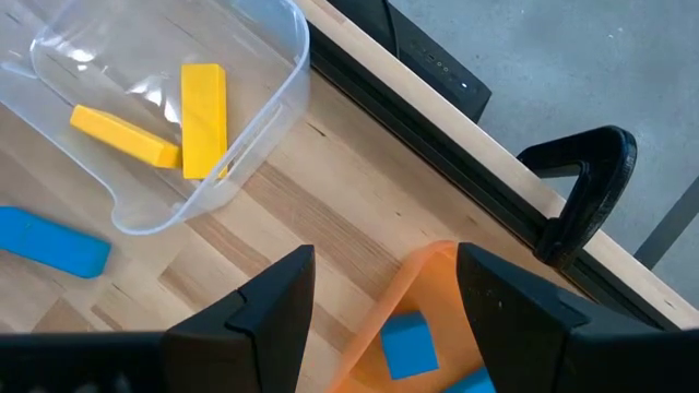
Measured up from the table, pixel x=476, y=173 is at 1.7 centimeters.
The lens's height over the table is 25.1 centimeters.
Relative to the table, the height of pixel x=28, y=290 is 0.0 centimeters.
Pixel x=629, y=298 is 2.3 centimeters above the table.
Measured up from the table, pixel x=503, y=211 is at 1.6 centimeters.
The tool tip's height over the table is 14.2 centimeters.
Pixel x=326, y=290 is 0.0 centimeters above the table.
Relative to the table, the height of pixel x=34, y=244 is 1.5 centimeters.
